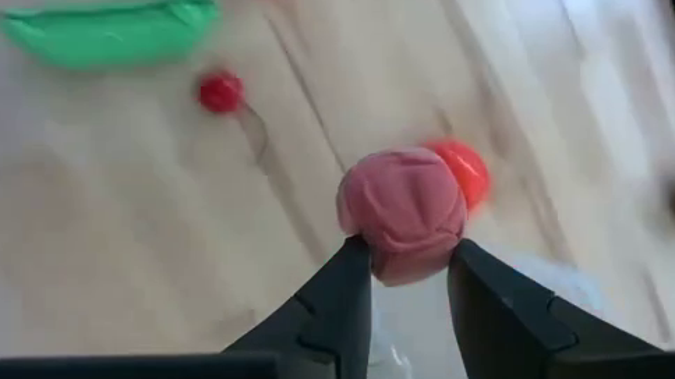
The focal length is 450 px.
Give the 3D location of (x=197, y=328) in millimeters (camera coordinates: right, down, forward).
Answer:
(-78, 78, 266)

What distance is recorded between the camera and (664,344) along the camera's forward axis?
1.290 ft

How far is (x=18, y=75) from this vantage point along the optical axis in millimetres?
237

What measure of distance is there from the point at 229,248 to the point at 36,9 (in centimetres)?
15.6

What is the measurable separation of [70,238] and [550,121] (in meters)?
0.330

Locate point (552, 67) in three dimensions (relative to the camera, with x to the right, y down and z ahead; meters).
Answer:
(0.171, -0.097, 0.344)

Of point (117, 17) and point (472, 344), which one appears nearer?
point (472, 344)

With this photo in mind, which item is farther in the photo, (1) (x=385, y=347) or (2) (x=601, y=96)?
(2) (x=601, y=96)

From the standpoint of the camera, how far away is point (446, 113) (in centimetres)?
31.4

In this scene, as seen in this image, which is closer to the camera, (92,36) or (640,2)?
(92,36)

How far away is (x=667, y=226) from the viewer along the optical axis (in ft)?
1.284

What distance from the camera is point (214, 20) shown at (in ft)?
0.862

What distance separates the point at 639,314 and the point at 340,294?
0.419 metres

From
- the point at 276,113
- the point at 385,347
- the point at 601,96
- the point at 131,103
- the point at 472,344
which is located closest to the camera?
the point at 472,344

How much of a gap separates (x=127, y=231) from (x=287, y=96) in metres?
0.117

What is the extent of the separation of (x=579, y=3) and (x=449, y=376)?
0.312 metres

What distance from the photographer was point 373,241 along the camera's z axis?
0.334ft

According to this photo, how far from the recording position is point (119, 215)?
25.2cm

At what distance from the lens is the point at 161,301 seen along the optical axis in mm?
259

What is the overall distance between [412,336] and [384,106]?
0.518 feet

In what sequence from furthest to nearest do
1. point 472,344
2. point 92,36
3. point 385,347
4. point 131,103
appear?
point 385,347, point 131,103, point 92,36, point 472,344

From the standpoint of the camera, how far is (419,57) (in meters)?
0.306

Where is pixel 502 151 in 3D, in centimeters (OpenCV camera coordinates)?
(12.4, -2.9, 33.0)
